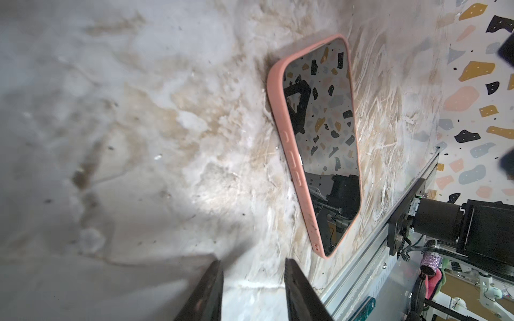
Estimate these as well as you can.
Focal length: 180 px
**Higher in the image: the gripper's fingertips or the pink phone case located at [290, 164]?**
the pink phone case located at [290, 164]

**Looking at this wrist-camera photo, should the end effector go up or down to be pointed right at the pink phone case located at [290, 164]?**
up

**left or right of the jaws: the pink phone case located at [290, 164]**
right

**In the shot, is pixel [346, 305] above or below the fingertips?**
below

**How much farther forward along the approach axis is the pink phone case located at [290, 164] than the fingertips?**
4.1 cm

